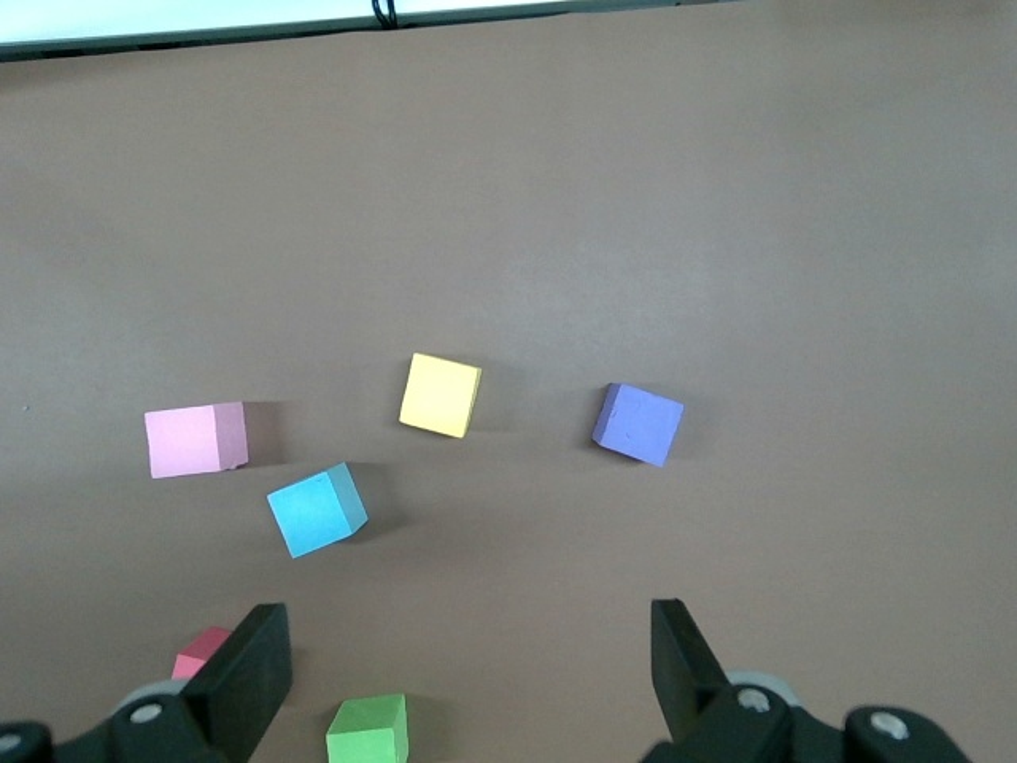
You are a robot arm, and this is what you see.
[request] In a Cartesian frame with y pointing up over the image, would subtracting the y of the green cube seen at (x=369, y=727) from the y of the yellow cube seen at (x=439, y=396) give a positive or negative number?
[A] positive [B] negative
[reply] A
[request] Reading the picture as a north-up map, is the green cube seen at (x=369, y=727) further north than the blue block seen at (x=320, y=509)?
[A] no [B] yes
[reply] A
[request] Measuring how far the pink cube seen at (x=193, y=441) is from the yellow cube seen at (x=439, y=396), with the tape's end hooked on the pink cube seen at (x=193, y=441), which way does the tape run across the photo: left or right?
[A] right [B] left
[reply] A
